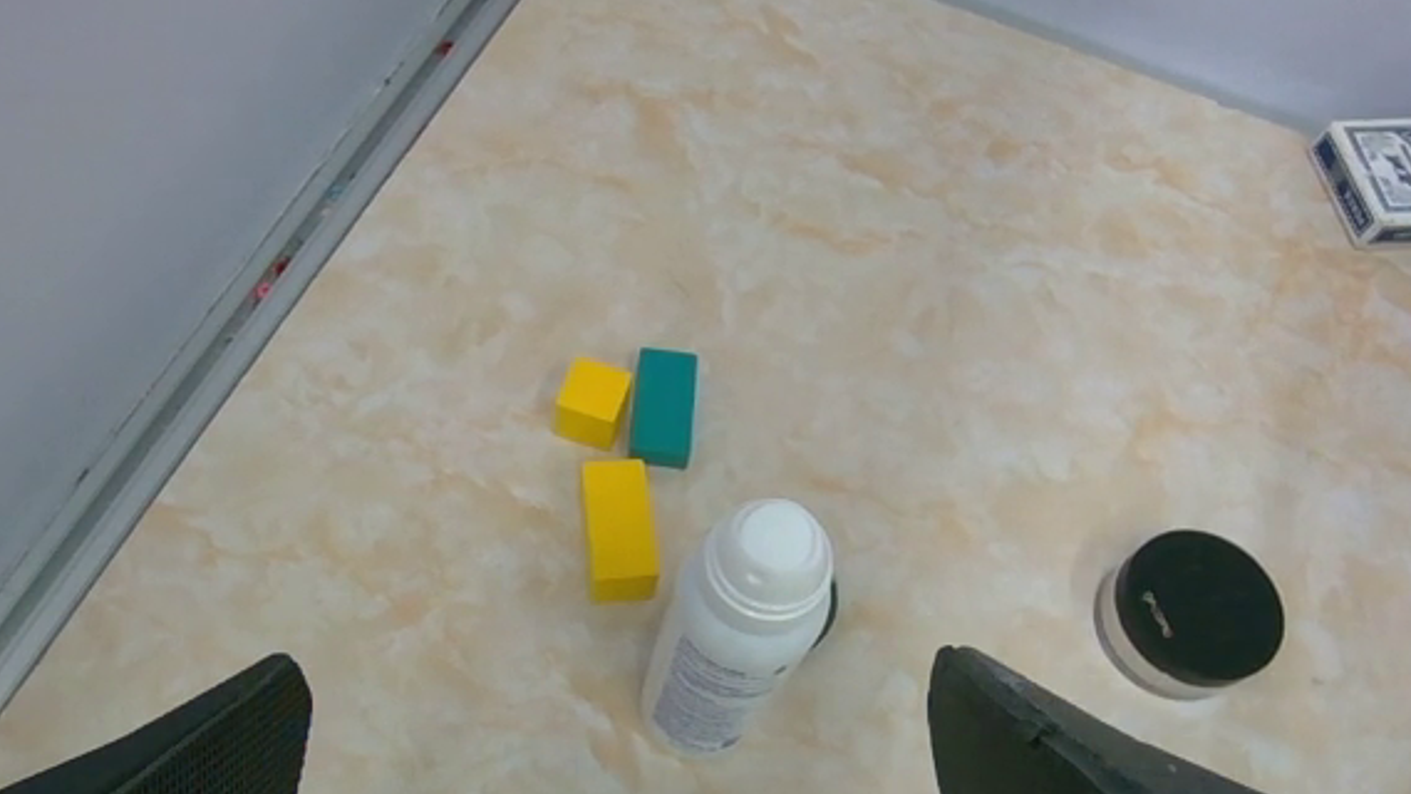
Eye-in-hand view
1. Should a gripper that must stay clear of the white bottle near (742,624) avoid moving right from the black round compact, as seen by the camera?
no
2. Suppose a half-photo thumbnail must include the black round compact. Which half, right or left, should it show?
right
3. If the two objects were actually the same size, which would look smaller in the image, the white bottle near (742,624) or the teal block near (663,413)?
the teal block
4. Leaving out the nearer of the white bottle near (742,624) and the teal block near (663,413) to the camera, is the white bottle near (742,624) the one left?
no
